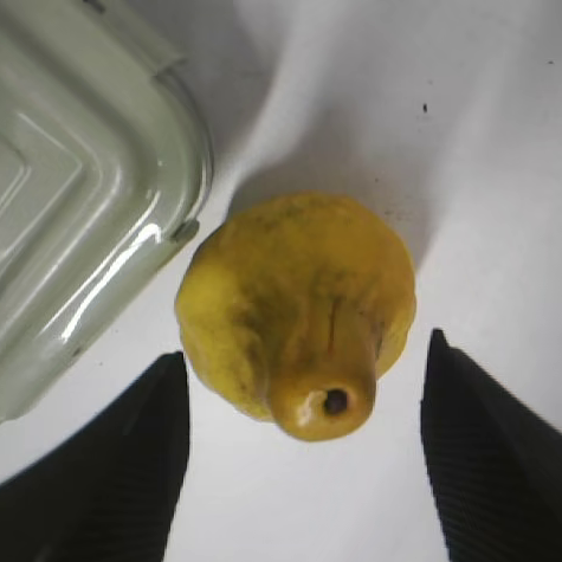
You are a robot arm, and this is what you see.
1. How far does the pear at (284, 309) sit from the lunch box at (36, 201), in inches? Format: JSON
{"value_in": 2.6}
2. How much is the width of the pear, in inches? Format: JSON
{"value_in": 2.6}
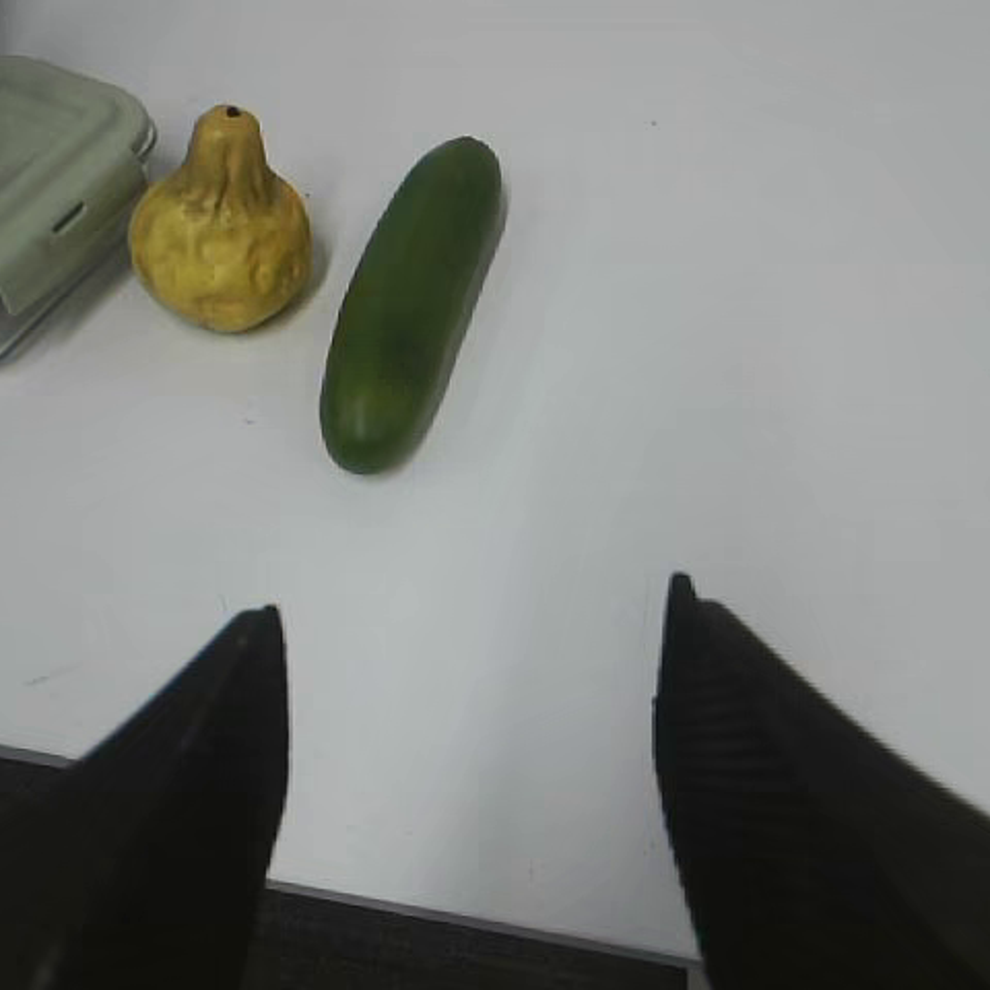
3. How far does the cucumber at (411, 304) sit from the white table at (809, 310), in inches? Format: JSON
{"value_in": 7.0}
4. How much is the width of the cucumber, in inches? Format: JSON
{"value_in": 2.1}
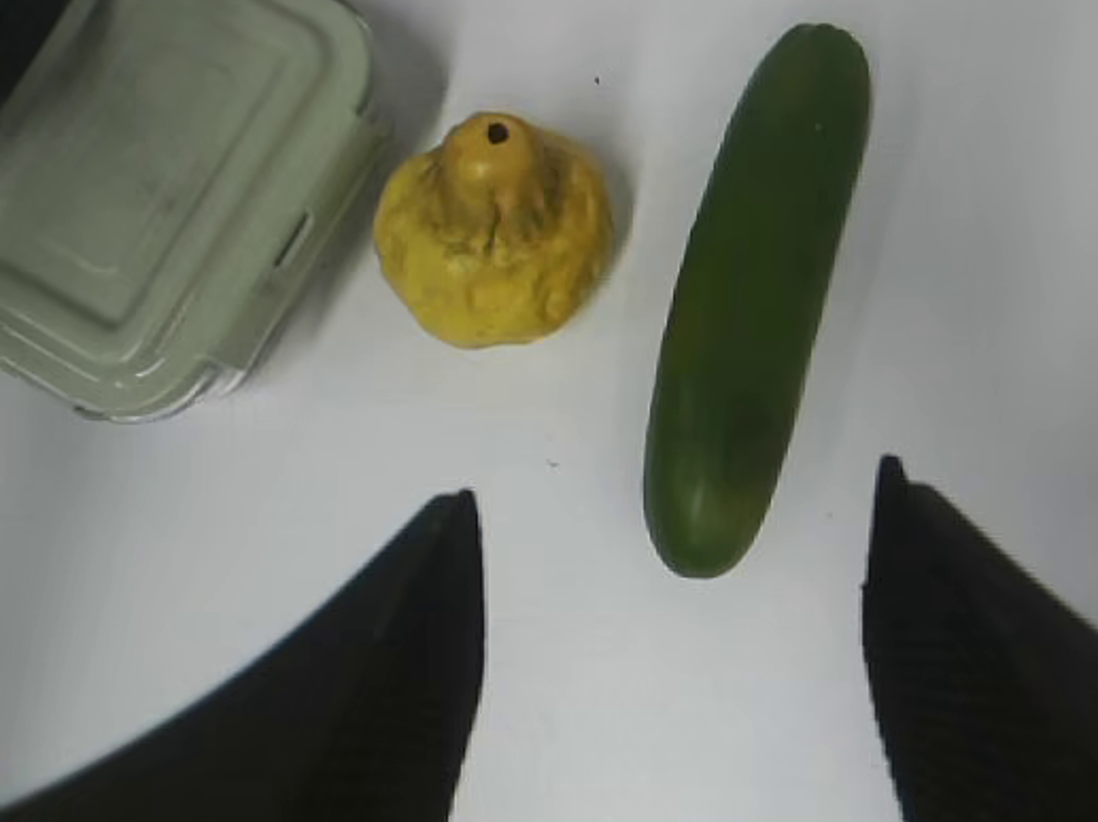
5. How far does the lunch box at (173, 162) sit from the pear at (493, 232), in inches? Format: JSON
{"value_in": 3.9}
